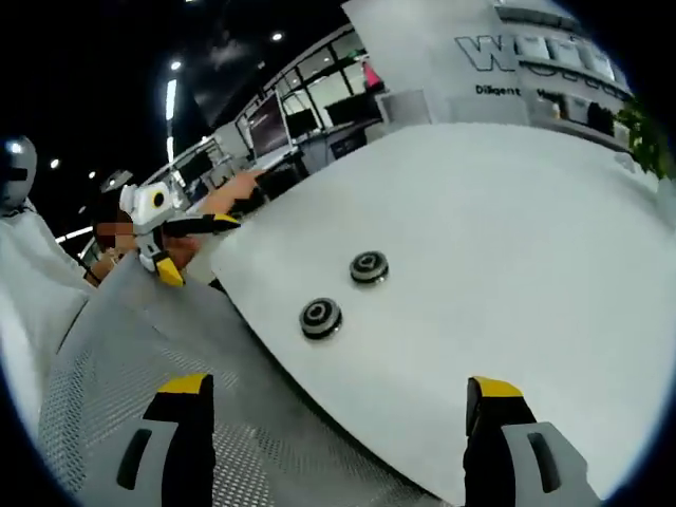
* **lens-to-spot at pixel <352, 187> distance:** 540 millimetres.
* **the spot at pixel <448, 356> or the spot at pixel <296, 279> in front:** The spot at pixel <448, 356>.
* **Distance (the spot at pixel <467, 279>, the spot at pixel <431, 355>):** 96 millimetres.
* **lens-to-spot at pixel <442, 266> distance:** 238 millimetres.
* **the spot at pixel <433, 342> depth estimate:** 175 millimetres.
* **range to the spot at pixel <467, 279>:** 211 millimetres.
* **the spot at pixel <431, 355> depth (from camera):** 167 millimetres.
